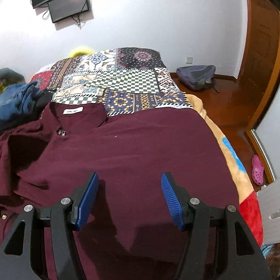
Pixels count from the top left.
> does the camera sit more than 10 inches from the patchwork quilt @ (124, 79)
Yes
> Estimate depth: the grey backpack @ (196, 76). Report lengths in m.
1.195 meters
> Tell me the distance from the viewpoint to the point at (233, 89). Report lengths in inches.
54.8 inches
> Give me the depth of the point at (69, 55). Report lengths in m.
1.091 meters
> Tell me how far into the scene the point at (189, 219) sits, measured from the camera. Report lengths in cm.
6.2 centimeters
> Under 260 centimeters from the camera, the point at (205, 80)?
Yes
